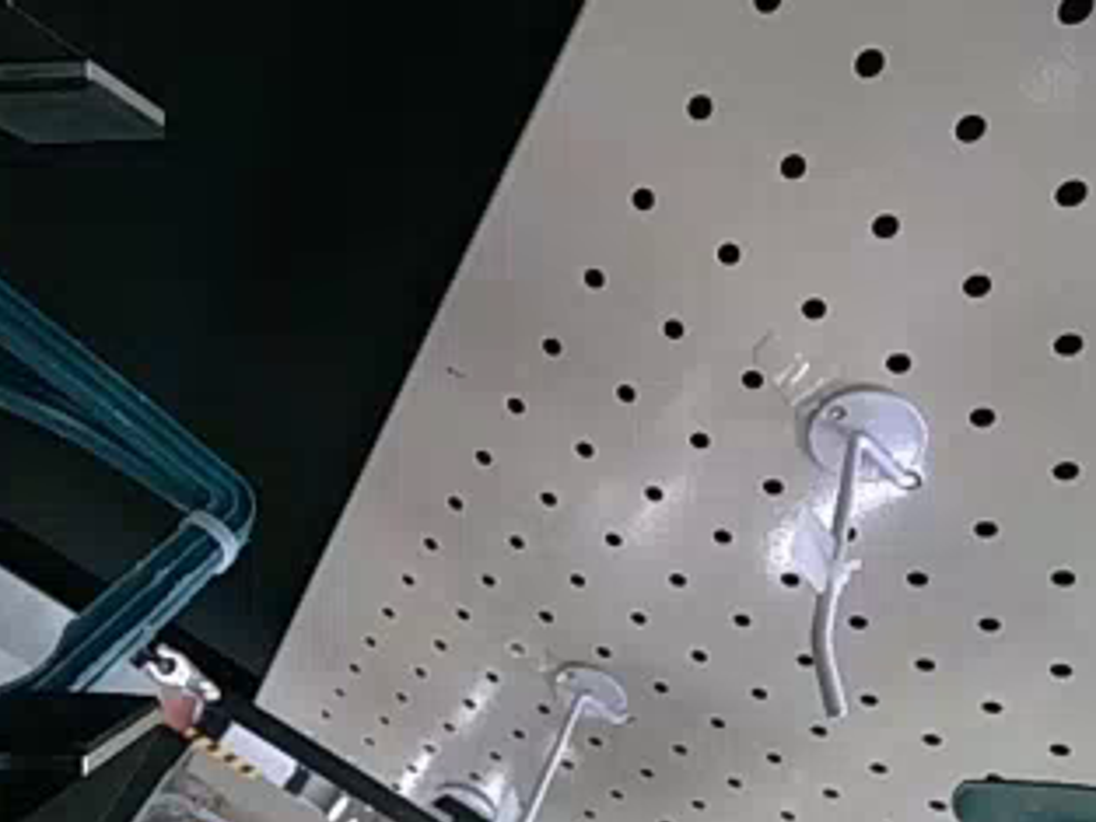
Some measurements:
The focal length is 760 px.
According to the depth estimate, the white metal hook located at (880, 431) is 22.6 centimeters from the camera.
